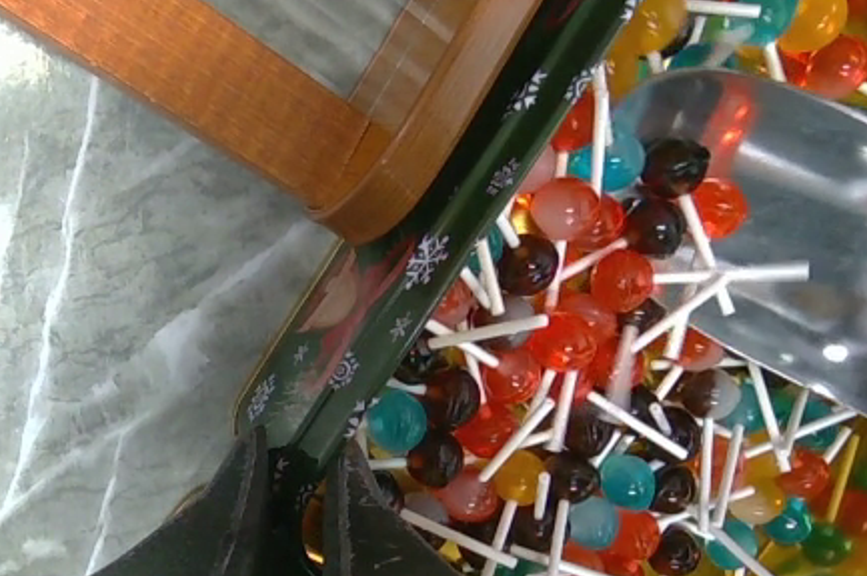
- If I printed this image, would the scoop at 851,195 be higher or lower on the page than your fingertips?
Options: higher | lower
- higher
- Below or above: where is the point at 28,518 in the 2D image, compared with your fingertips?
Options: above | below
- below
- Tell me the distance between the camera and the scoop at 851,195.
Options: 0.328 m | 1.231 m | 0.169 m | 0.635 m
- 0.169 m
